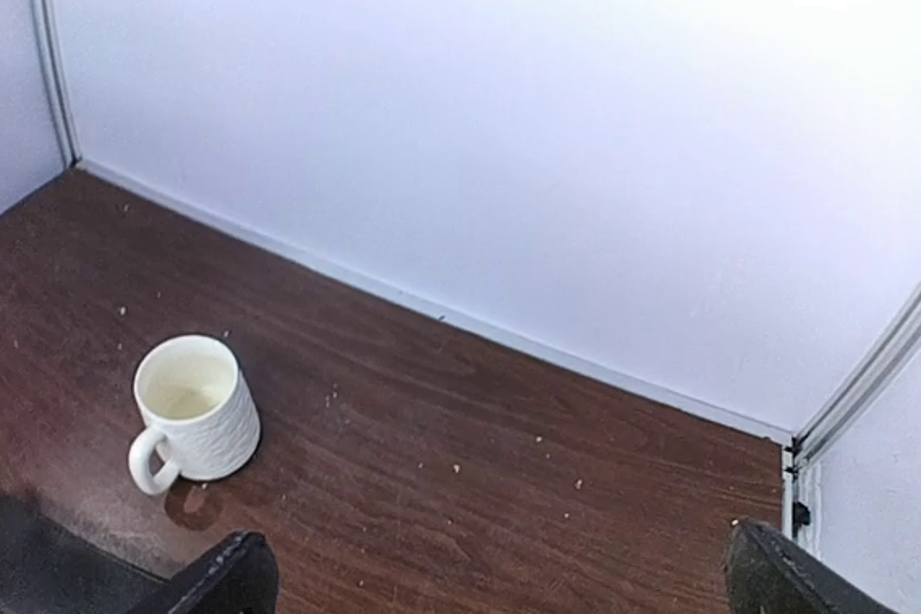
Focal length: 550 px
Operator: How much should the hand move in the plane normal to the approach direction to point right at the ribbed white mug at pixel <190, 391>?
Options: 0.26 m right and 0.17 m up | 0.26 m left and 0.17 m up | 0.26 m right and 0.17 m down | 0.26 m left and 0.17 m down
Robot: 0.26 m left and 0.17 m down
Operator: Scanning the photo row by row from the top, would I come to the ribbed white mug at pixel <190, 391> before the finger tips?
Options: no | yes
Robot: yes
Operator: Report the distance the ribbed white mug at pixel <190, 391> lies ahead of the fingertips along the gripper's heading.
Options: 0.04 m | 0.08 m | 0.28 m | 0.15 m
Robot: 0.28 m
